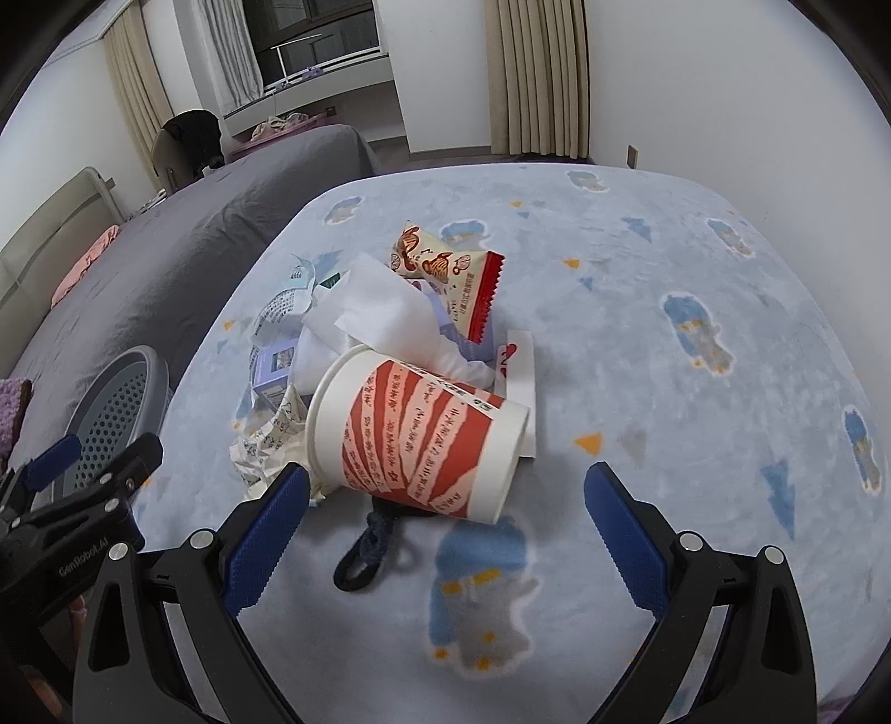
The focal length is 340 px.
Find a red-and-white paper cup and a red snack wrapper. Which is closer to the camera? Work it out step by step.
Red-and-white paper cup: at (424, 435), depth ≈ 12.4 cm
Red snack wrapper: at (451, 273), depth ≈ 16.5 cm
Comparison: 12.4 < 16.5
Closer: red-and-white paper cup
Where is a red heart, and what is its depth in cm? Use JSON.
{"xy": [521, 379], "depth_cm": 19.8}
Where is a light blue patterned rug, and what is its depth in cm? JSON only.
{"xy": [641, 312], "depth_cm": 23.4}
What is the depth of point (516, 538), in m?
0.157
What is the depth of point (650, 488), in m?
0.158
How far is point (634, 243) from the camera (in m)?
0.292
